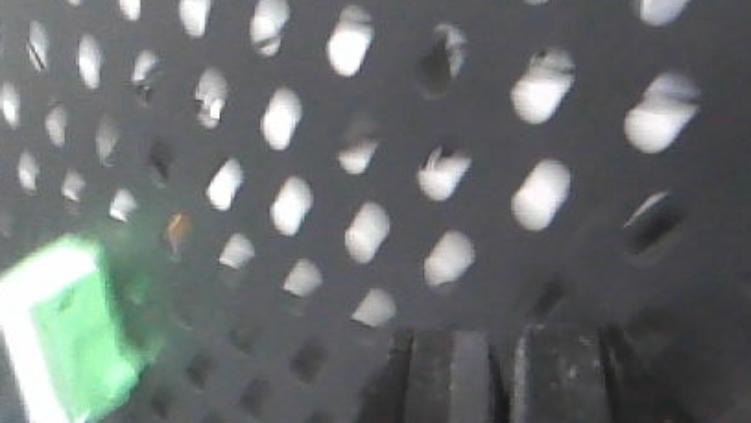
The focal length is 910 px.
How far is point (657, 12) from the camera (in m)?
0.112
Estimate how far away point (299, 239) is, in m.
0.158
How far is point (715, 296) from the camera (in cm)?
12.4
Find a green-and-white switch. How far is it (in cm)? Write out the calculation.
Position in the image: (72, 335)
Edge pixels: (31, 253), (100, 418)
Apparent size = √((100 - 31)² + (418 - 253)²) = 179 px
Real size ≈ 3.8 cm
Distance from the camera = focal length · real size / apparent size = 910 · 3.8 / 179 = 19.3 cm
